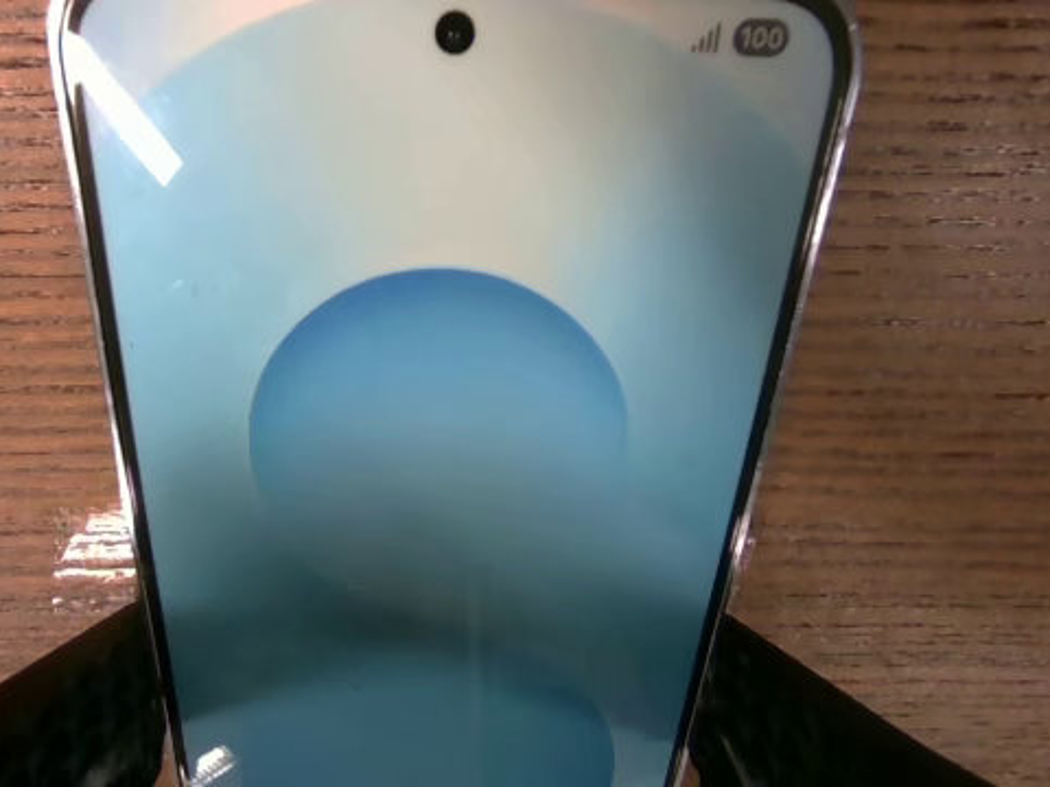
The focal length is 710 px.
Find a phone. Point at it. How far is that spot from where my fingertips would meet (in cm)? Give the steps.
Where the fingertips would meet: at (429, 646), depth ≈ 9.5 cm
Phone: at (451, 210), depth ≈ 6.3 cm
Forward = object depth - fingertip depth = 6.3 - 9.5 = -3.2 cm
Right of the fingertips ≈ 0.2 cm
Down from the fingertips ≈ -5.0 cm
Distance = sqrt(forward^2 + right^2 + down^2) = sqrt((-3.2)^2 + 0.2^2 + (-5.0)^2) = 5.9 cm
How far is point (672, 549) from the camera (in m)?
0.08
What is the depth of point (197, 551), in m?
0.08
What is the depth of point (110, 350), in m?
0.07
